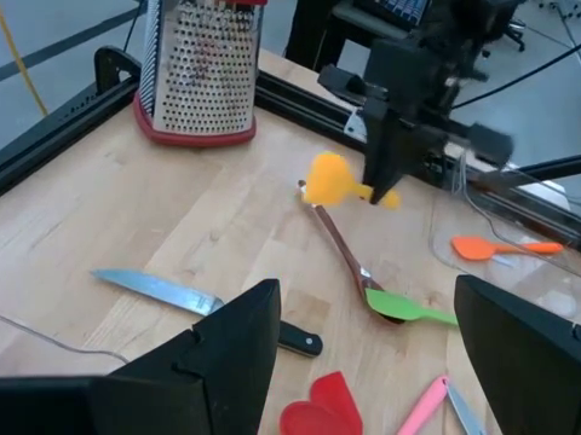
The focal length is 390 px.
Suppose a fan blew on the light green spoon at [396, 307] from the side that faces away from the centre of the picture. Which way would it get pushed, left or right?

left

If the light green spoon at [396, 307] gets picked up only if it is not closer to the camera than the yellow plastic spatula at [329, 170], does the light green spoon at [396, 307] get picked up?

yes

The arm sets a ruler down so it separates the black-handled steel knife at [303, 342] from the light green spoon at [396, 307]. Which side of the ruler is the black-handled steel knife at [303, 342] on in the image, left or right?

left

